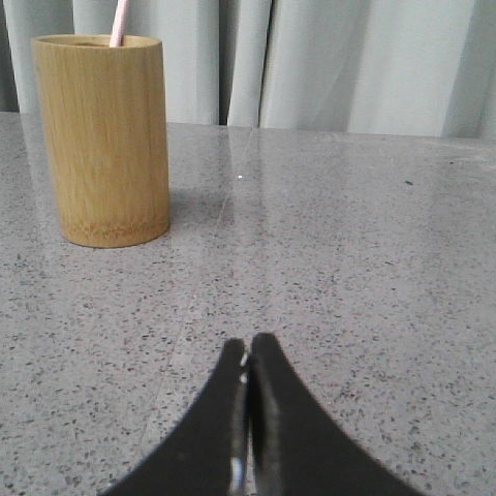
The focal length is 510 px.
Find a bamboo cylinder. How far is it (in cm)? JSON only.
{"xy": [103, 140], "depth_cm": 30.6}
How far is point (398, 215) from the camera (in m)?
0.41
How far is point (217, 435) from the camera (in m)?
0.07
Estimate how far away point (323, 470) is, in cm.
6.5
